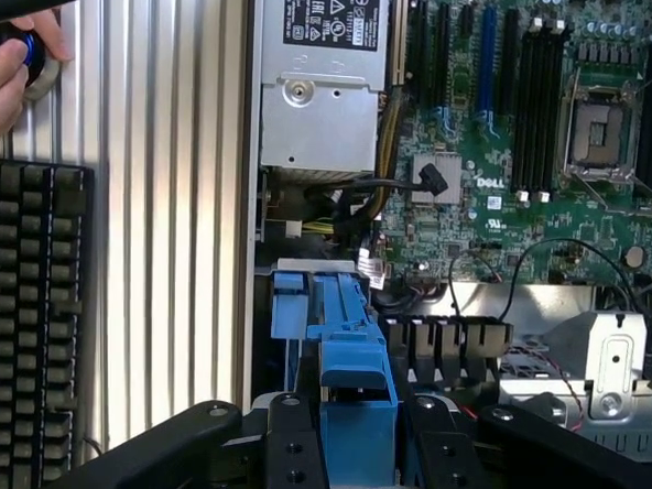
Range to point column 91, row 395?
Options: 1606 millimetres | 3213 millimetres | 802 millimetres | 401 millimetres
401 millimetres
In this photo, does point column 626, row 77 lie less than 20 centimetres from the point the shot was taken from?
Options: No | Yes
No
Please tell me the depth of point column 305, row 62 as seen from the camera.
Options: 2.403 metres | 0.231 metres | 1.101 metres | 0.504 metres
0.231 metres
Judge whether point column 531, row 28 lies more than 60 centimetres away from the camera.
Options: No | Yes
No
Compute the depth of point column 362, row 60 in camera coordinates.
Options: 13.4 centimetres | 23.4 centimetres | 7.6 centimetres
23.4 centimetres
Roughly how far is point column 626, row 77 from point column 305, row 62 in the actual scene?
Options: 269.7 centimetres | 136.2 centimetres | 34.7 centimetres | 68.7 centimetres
34.7 centimetres
